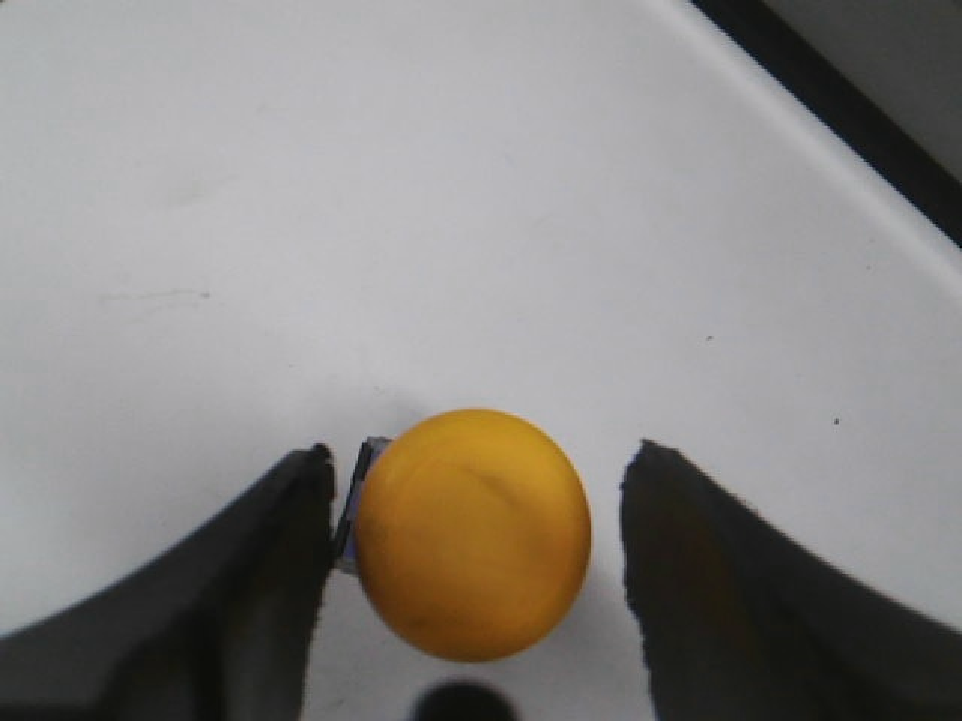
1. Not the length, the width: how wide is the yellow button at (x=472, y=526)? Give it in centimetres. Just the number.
4
